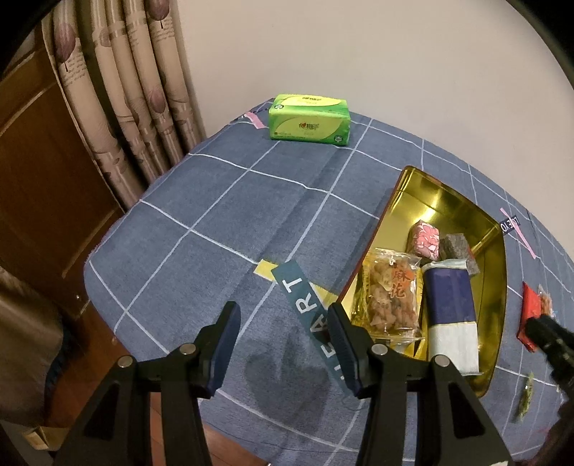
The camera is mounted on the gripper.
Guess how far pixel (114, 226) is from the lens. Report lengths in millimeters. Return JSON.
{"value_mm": 258}

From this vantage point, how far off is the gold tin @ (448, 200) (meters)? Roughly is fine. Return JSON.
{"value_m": 0.24}

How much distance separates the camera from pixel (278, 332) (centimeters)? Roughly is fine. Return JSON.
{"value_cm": 19}

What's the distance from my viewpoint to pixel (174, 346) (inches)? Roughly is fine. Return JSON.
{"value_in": 7}

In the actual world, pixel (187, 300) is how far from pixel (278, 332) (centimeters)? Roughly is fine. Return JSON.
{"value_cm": 10}

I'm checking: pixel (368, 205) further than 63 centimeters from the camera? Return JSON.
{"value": false}

